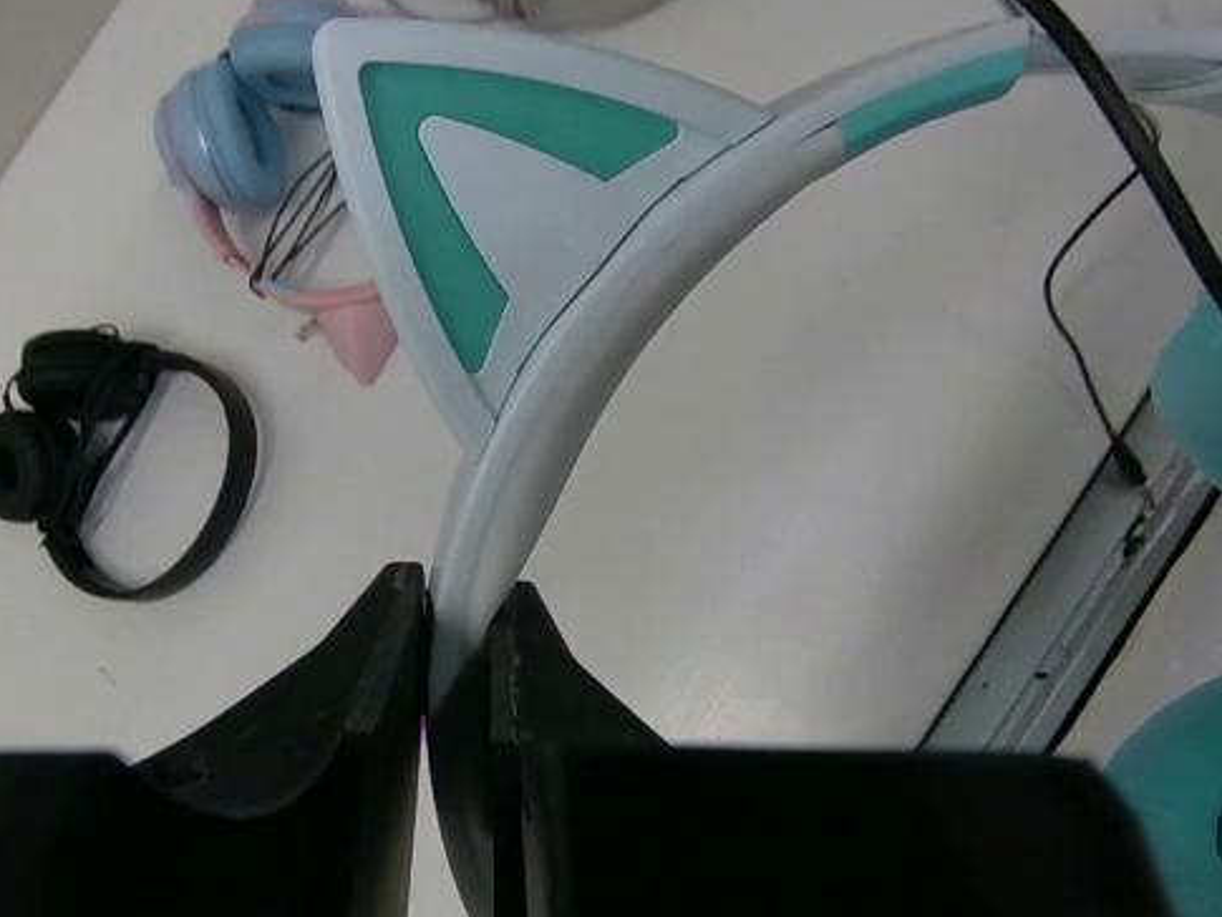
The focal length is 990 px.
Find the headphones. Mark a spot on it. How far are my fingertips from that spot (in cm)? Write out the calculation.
Where the fingertips would meet: pixel (458, 593), depth ≈ 14.9 cm
Headphones: pixel (86, 384), depth ≈ 56.5 cm
Forward = object depth - fingertip depth = 56.5 - 14.9 = 41.6 cm
Right of the fingertips ≈ -23.0 cm
Down from the fingertips ≈ -7.3 cm
Total distance = √(forward² + right² + down²) = √(41.6² + (-23.0)² + (-7.3)²) = 48.1 cm
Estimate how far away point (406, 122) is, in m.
0.112
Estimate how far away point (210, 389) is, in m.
0.596
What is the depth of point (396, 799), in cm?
10.9
